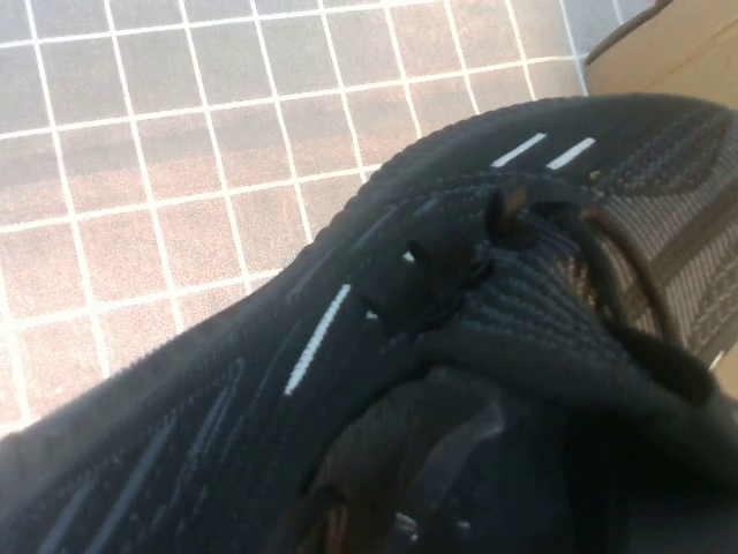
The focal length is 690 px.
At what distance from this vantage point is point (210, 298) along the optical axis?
1.207ft

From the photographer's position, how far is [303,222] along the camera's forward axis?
15.21 inches

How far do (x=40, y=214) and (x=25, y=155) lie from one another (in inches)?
1.24

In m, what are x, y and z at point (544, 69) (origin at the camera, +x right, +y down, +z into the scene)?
(0.116, -0.135, 0.437)

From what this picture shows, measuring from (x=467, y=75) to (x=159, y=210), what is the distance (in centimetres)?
20.1

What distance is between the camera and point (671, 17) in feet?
1.180

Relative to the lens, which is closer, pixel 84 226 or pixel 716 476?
pixel 716 476

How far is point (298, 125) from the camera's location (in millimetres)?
394

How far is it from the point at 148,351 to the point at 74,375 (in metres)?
0.036

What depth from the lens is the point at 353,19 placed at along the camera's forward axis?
412mm

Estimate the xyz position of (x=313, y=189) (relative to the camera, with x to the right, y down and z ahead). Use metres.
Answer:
(-0.026, -0.054, 0.390)

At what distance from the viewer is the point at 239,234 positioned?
0.377 meters

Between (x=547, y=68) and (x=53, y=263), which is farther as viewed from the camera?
(x=547, y=68)

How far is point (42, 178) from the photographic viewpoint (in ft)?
1.172

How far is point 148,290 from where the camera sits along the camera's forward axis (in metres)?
0.361

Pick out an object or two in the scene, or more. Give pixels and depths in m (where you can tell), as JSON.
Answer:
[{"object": "box", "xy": [680, 47], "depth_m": 0.358}, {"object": "shoe", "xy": [347, 347]}]

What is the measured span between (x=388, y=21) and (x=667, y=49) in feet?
0.513

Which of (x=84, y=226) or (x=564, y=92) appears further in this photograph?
(x=564, y=92)
